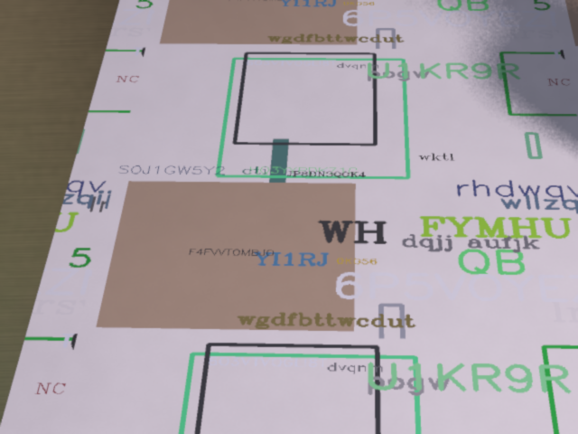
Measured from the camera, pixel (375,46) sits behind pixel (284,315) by 0.132 m.
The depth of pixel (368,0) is 0.620 m.
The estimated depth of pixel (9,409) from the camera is 0.426 m.
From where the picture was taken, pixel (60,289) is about 0.470 m away.
